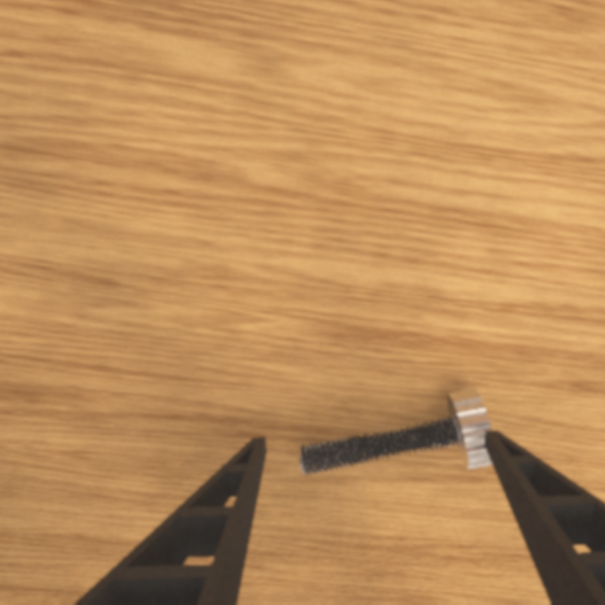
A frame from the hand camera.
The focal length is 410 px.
| vertical aim offset for the surface at (475, 267), gripper frame (centimeters; use signs: + is down) | -5.3 |
| the bolt horizontal side vs hand | right |
| the surface at (230, 438) lateral position vs fingertips (centimeters; use signs: + is right) | -5.9 |
